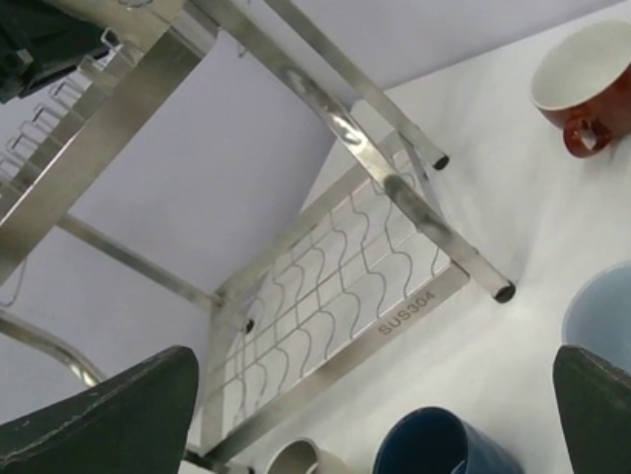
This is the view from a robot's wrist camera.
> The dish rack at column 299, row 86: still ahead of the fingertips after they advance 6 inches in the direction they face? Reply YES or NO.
YES
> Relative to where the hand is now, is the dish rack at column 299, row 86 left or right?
Confirmed: left.
